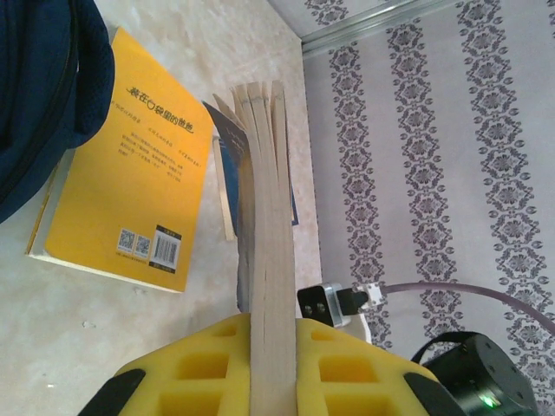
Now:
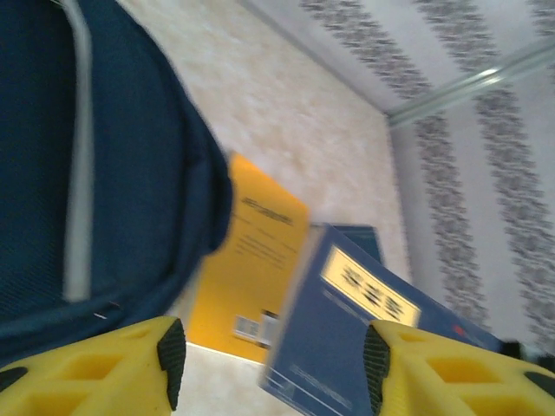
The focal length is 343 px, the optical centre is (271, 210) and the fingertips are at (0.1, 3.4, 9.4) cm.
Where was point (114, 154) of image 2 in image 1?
out of view
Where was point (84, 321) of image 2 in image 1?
out of view
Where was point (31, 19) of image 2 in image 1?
out of view
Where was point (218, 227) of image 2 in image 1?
[89, 103]
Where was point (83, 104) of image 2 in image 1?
out of view
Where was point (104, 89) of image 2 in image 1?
out of view
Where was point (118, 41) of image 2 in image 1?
out of view
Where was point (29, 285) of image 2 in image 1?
out of view
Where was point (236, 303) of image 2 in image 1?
[120, 214]
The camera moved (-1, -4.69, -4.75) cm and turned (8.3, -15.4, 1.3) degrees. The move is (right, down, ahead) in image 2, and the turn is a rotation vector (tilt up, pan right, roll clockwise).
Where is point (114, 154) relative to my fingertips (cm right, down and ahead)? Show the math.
Same point in image 1: out of view, so can't triangulate
Depth ≈ 20.8 cm
Right of the camera ≈ -9.7 cm
Down from the camera ≈ -3.4 cm
Offset = (right, down, depth) − fingertips = (-9.7, -3.4, 20.8) − (0.1, 3.4, 9.4) = (-9.8, -6.8, 11.4) cm
Between the fingers? no
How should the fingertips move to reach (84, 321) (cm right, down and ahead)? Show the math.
Same point in image 1: out of view, so can't triangulate
Depth ≈ 19.1 cm
Right of the camera ≈ -10.6 cm
Down from the camera ≈ 6.2 cm
Offset = (right, down, depth) − fingertips = (-10.6, 6.2, 19.1) − (0.1, 3.4, 9.4) = (-10.7, 2.8, 9.7) cm
Between the fingers? no
